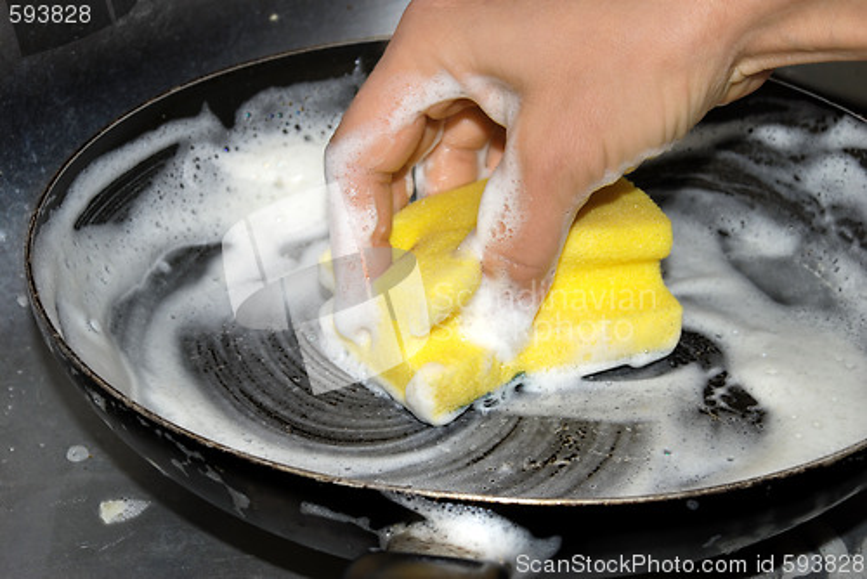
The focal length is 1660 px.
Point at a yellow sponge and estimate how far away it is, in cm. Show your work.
Location: (567, 318)
Edge pixels: (349, 345), (668, 252)
Size in pixels = √((668 - 349)² + (345 - 252)²) = 332 px
Physical size ≈ 9.5 cm
Depth = focal length · physical size / size in pixels = 1660 · 9.5 / 332 = 47.5 cm
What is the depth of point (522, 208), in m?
0.44
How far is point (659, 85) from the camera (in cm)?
42.2
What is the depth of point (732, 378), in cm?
48.2
